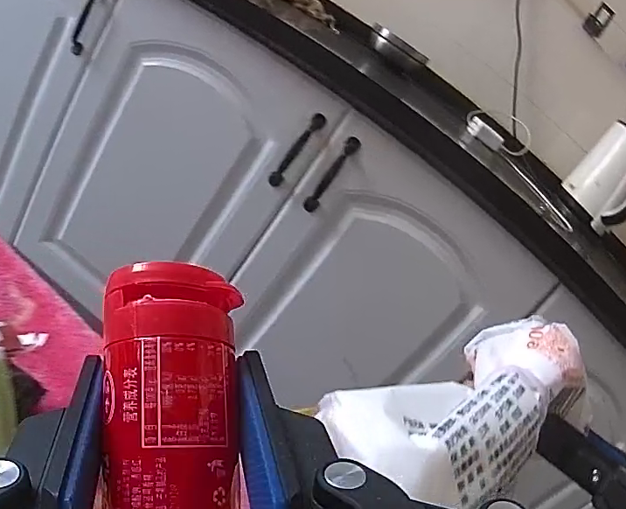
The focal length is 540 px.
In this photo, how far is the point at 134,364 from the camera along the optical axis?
0.099m

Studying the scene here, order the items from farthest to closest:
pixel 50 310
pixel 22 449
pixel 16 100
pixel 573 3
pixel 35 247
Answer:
pixel 573 3
pixel 35 247
pixel 16 100
pixel 50 310
pixel 22 449

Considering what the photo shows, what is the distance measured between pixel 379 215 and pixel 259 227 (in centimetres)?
18.6

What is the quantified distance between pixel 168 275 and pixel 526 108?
1.245 meters

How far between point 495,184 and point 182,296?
25.96 inches

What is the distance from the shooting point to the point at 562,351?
208 mm

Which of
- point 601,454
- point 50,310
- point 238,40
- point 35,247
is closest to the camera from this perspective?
point 601,454

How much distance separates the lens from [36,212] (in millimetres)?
913

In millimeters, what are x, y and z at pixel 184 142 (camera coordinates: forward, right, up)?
(796, -192, 172)

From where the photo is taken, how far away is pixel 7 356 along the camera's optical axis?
0.225 m

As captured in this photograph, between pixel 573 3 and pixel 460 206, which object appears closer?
pixel 460 206

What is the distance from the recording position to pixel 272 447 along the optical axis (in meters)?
0.087

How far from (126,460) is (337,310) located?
2.455 ft

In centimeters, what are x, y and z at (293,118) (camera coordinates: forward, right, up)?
(74.7, -2.3, 19.1)

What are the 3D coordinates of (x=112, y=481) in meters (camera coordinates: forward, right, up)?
(0.092, -0.036, -0.044)

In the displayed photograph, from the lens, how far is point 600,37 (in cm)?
107.2

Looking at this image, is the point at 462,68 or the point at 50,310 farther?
the point at 462,68

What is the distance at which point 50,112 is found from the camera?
2.722 ft

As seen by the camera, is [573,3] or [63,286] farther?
[573,3]

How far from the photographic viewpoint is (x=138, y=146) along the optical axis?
2.676 feet

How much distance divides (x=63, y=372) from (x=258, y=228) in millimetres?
548

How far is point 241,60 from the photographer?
2.403 feet
